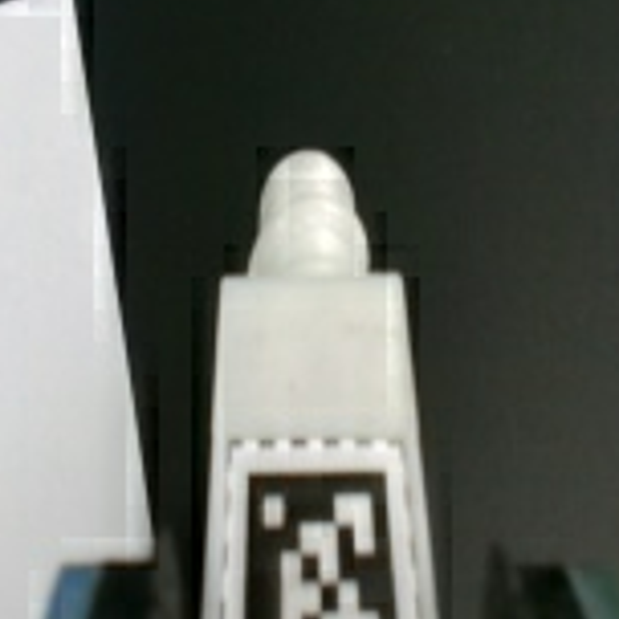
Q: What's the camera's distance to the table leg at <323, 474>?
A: Around 9.2 cm.
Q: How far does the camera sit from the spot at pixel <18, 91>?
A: That's 17.9 cm.
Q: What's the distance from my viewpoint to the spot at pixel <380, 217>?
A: It's 15.9 cm away.
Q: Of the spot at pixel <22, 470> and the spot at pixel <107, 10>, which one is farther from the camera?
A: That would be the spot at pixel <107, 10>.
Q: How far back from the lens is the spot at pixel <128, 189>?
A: About 16.3 cm.
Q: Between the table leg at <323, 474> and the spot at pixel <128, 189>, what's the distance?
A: That's roughly 9.1 cm.
